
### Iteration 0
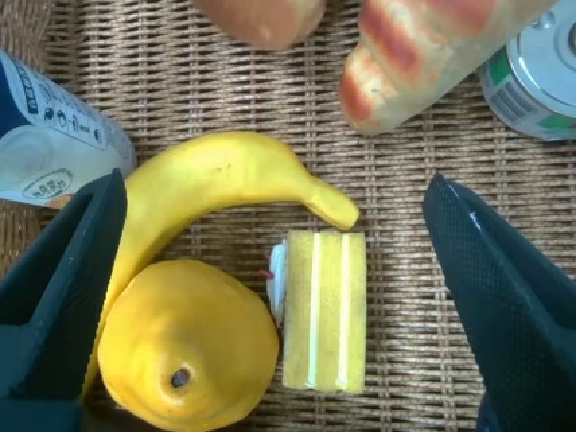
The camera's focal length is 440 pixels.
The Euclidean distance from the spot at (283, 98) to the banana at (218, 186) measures 6cm.

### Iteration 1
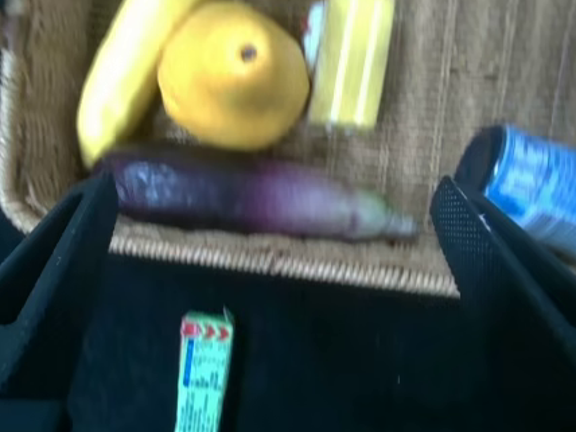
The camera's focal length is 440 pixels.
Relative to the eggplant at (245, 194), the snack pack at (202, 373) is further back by 4cm.
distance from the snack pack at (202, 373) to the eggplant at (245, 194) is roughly 11cm
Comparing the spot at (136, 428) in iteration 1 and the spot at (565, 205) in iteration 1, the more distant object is the spot at (136, 428) in iteration 1.
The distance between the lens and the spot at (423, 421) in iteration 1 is 27cm.
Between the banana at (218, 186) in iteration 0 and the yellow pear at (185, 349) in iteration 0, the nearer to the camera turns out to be the yellow pear.
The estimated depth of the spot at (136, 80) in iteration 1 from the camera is 21cm.
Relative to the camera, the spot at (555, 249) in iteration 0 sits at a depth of 21cm.
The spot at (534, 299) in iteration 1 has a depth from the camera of 9cm.
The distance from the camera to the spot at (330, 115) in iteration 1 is 22cm.
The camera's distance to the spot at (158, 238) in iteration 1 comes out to 20cm.
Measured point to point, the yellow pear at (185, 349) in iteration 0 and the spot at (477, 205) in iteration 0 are 9cm apart.
